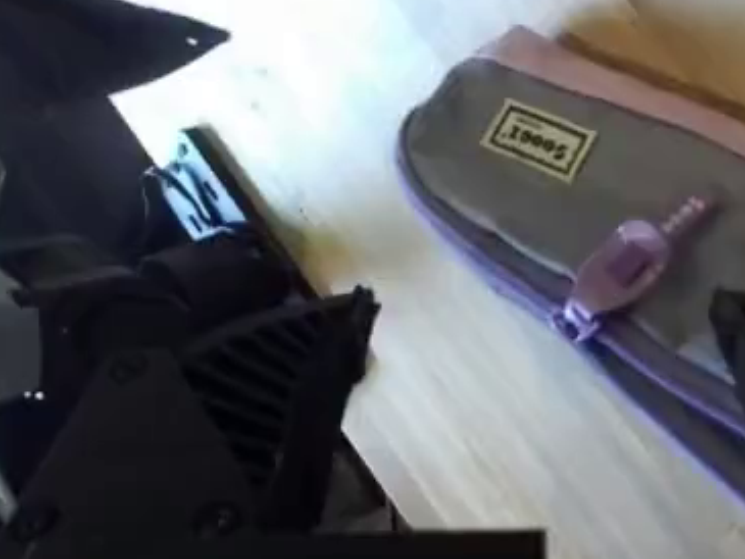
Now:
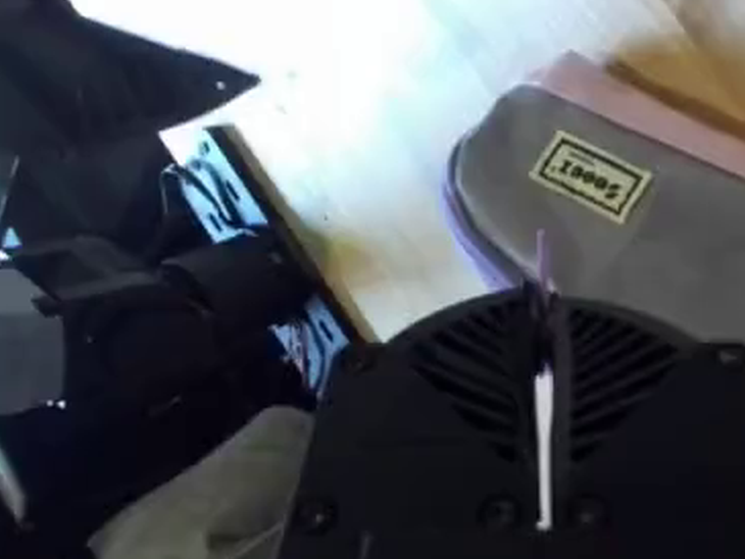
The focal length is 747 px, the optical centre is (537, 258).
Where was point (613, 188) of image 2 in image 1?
[560, 149]
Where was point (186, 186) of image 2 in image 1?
[167, 189]
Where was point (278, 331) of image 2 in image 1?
hidden
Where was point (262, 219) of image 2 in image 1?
[240, 217]
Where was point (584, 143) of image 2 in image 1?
[531, 109]
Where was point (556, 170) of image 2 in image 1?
[506, 136]
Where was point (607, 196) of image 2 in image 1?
[555, 157]
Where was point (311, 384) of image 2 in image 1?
hidden
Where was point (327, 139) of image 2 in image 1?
[298, 133]
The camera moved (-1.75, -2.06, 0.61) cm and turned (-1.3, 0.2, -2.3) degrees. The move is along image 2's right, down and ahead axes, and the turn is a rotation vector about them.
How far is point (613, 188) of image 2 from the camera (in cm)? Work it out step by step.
Same point in image 1: (560, 149)
Lens distortion: small
With the camera's turn undone = (560, 149) rotated by (1.3, -0.2, 2.3) degrees = (562, 133)
Parallax in y = 133 - 188 = -55 px
Pixels from centre = 133 - 258 = -125 px
Depth = (focal length · move down - pixels from centre · move ahead) / parallax = (747 · (-2.06) - (-125) · 0.61) / (-55) = (-1538.82 - (-76.25)) / (-55) = -1462.57 / (-55) = 26.6 cm
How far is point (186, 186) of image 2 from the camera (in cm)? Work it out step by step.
Same point in image 1: (167, 189)
Lens distortion: small
With the camera's turn undone = (167, 189) rotated by (1.3, -0.2, 2.3) degrees = (166, 157)
Parallax in y = 157 - 186 = -29 px
Pixels from centre = 157 - 258 = -101 px
Depth = (focal length · move down - pixels from centre · move ahead) / parallax = (747 · (-2.06) - (-101) · 0.61) / (-29) = (-1538.82 - (-61.61)) / (-29) = -1477.21 / (-29) = 50.9 cm
